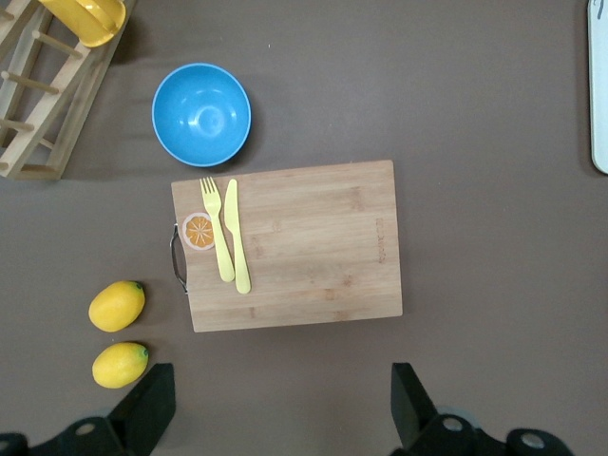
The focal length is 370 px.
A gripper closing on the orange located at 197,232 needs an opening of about forty-five millimetres.
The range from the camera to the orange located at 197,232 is five hundred fifty-one millimetres.
